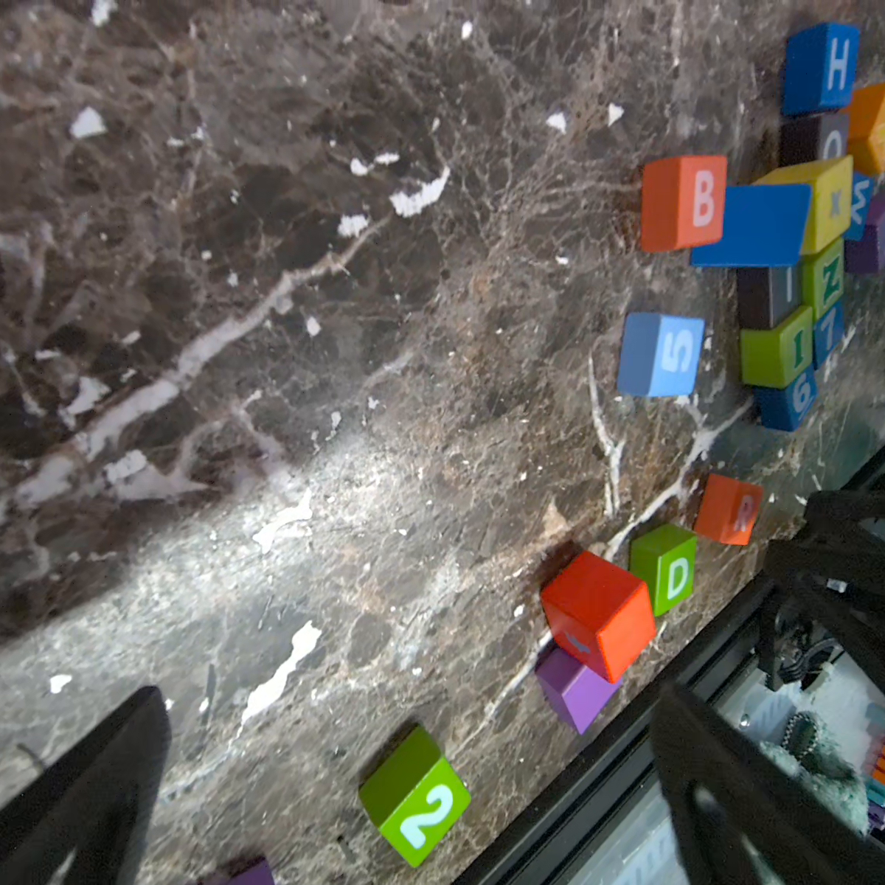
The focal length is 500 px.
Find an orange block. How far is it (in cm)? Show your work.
Pixel: (594, 597)
Edge pixels: (567, 651), (631, 575)
Apparent span = √((631 − 567)² + (651 − 575)²) = 99 px
True span ≈ 3.9 cm
Distance = focal length × true span / apparent span = 500 × 3.9 / 99 = 19.7 cm
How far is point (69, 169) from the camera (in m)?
0.10
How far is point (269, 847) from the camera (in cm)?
15.4
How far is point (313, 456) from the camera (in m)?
0.14
